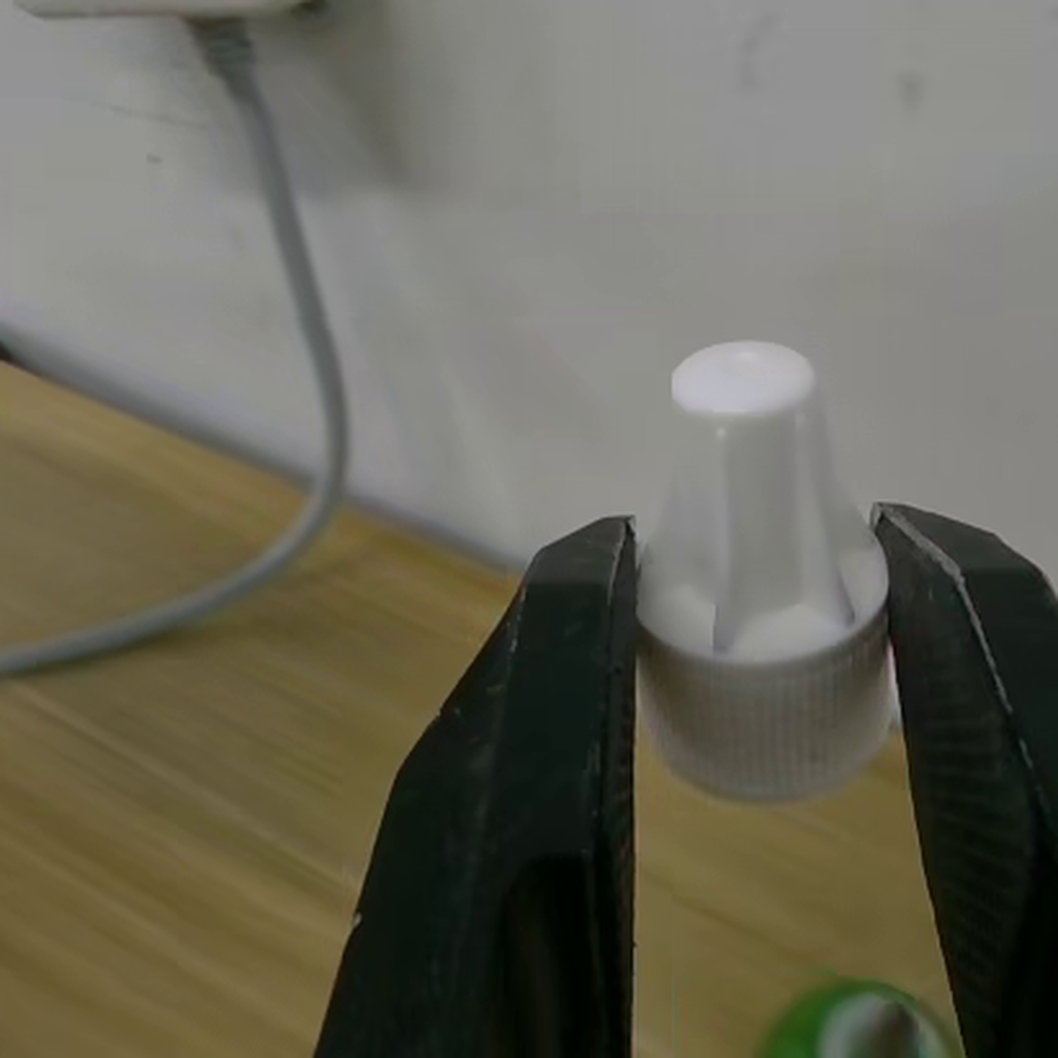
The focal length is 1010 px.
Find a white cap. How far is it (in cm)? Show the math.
Pixel: (765, 580)
Edge pixels: (764, 343), (764, 799)
Apparent size = 799 - 343 = 456 px
Real size ≈ 4.3 cm
Depth = focal length × real size / apparent size = 1010 × 4.3 / 456 = 9.5 cm
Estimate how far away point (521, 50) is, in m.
0.209
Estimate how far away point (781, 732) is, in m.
0.090
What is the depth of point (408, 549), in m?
0.308
